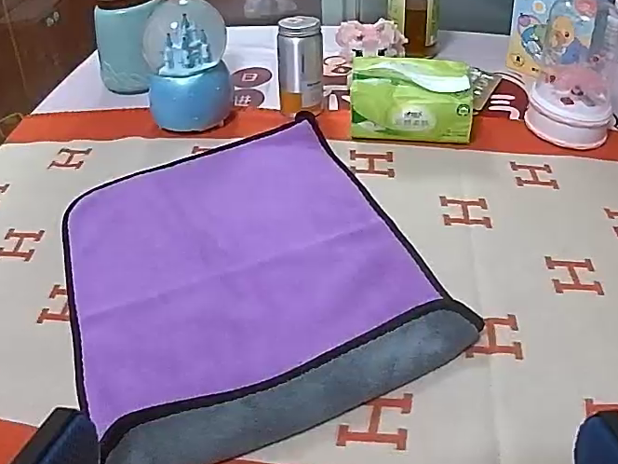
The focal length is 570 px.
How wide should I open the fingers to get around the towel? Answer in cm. 29.5 cm.
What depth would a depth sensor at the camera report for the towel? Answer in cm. 47.5 cm.
